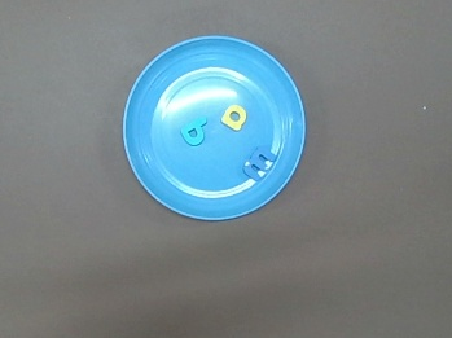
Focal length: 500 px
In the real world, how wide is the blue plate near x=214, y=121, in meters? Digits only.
0.198

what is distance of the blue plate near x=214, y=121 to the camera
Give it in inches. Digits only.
22.0

